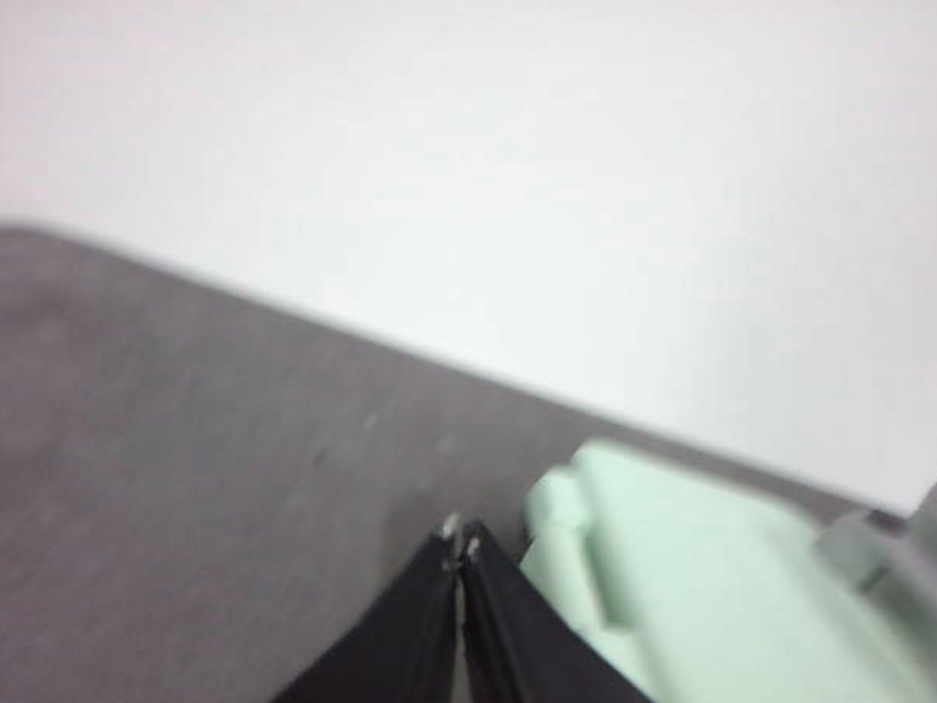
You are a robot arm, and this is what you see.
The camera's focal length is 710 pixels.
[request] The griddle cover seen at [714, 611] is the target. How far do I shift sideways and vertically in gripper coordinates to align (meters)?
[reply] 0.108 right; 0.130 down
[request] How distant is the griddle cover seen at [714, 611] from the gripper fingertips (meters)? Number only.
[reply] 0.223
